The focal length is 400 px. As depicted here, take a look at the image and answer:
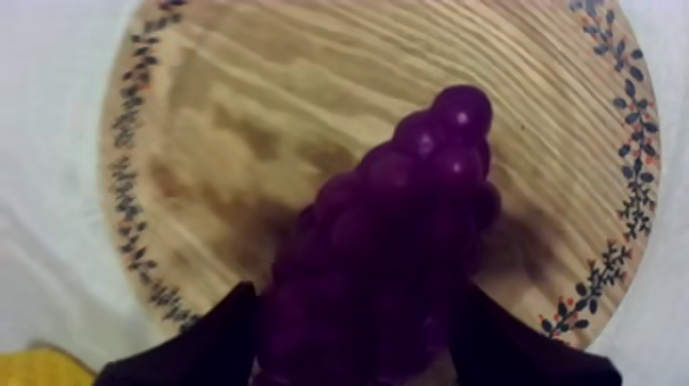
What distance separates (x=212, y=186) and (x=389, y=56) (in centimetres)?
12.0

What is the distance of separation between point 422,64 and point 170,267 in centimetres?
18.9

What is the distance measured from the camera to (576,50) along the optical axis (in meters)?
0.164

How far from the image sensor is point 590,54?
0.533ft

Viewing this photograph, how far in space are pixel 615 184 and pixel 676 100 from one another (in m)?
0.067

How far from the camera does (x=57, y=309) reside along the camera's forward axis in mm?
268

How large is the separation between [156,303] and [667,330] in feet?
1.070

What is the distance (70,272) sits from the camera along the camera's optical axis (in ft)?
0.850

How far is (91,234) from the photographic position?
9.82 inches

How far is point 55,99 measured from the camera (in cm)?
24.8

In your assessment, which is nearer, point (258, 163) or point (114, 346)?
point (258, 163)

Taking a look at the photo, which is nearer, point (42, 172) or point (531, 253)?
point (531, 253)

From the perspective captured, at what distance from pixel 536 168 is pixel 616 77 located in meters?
0.067

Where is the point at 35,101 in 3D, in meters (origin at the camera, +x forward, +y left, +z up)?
(0.255, 0.263, 0.081)

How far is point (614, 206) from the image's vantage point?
0.169 meters

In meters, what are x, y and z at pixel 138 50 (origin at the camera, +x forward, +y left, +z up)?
(0.217, 0.131, 0.093)

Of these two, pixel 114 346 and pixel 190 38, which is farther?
pixel 114 346

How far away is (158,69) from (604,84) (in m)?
0.251

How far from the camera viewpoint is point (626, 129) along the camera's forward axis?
0.163 metres

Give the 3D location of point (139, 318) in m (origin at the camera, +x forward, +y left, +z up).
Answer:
(0.249, 0.147, -0.088)

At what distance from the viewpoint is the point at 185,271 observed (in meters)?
0.228
